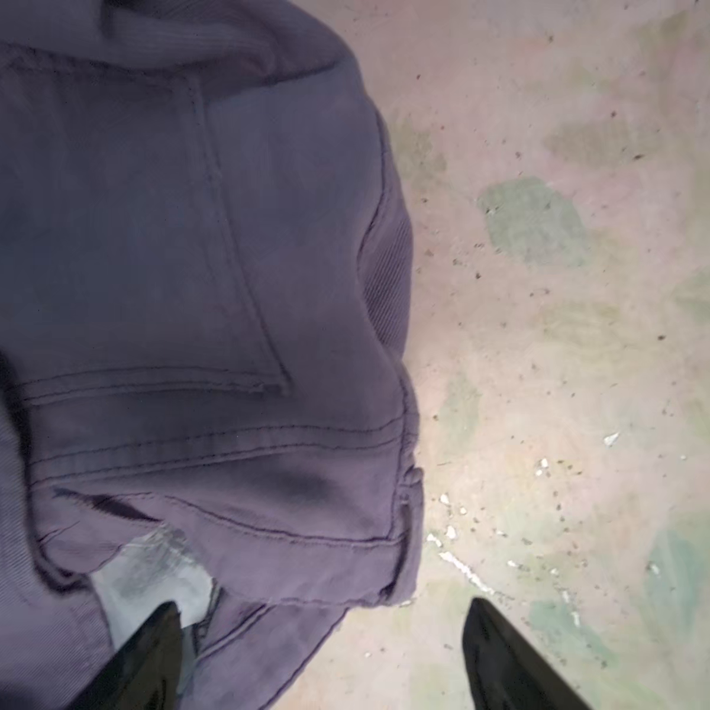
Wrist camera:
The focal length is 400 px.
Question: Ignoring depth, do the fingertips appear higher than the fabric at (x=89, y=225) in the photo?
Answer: Nope.

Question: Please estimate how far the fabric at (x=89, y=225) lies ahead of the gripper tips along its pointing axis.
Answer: 8.2 cm.

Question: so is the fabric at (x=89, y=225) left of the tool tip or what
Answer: Yep.

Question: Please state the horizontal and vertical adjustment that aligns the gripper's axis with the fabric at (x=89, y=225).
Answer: 7.7 cm to the left; 7.2 cm up.

